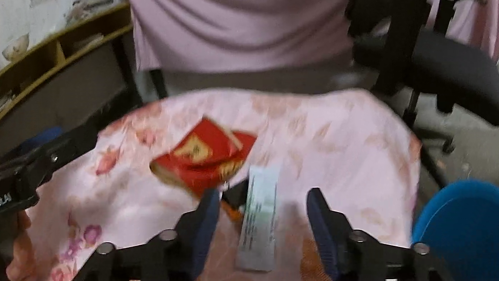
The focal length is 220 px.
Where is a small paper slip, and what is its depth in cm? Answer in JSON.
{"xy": [255, 254], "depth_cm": 12.6}
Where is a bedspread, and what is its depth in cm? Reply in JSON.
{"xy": [343, 144], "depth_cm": 17.7}
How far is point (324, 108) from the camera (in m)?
0.210
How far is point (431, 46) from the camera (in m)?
0.397
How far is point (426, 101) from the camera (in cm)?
87.7
